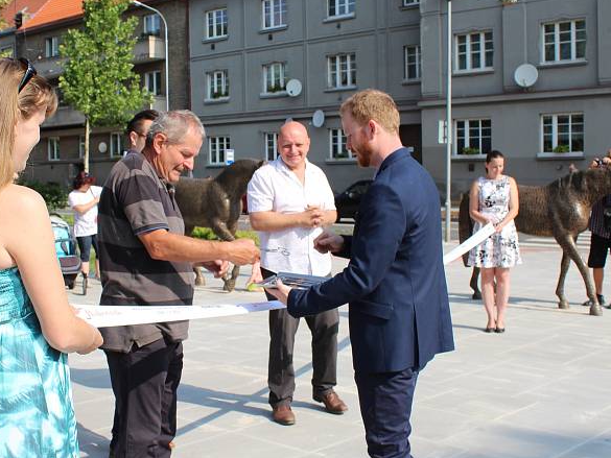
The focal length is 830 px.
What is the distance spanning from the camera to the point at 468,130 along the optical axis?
33.6m

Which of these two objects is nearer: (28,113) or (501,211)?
(28,113)

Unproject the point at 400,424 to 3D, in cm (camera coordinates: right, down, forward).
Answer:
(41, 83, 354)

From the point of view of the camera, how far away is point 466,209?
12287 mm

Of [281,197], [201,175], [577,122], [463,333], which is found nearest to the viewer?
[281,197]

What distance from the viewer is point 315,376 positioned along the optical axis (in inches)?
244

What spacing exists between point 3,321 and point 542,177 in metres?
30.3

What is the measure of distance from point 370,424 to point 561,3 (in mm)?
29813

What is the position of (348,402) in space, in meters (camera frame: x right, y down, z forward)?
(0.33, 1.34, 6.39)

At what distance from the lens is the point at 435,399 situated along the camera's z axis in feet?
21.1

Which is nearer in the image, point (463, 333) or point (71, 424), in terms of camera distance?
point (71, 424)

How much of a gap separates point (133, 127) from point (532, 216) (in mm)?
7363

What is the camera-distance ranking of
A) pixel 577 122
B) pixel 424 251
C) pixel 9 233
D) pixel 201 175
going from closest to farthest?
pixel 9 233
pixel 424 251
pixel 577 122
pixel 201 175

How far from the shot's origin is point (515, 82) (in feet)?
104

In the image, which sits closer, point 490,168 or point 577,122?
point 490,168

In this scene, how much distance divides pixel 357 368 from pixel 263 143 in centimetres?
3782

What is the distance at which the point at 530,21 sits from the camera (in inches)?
1231

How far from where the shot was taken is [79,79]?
124 feet

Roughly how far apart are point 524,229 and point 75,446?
957 centimetres

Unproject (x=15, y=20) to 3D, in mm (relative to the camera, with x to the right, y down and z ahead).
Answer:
(-19868, -14296, 55927)

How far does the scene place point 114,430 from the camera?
4.95m

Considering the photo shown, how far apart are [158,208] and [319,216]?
2.12 m

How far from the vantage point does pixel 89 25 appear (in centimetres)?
3758
